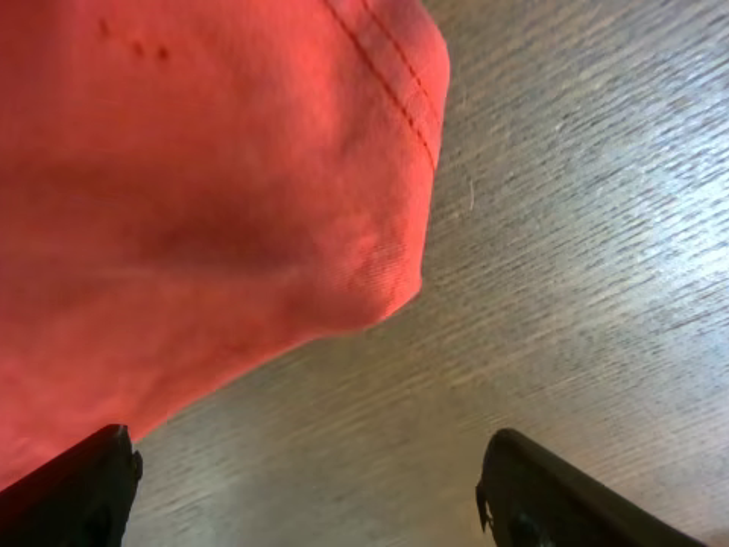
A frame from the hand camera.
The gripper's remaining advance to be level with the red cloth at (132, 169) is 52 millimeters.
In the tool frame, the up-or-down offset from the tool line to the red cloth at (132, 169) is 43 millimeters up.
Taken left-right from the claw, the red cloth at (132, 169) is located 45 millimeters left.
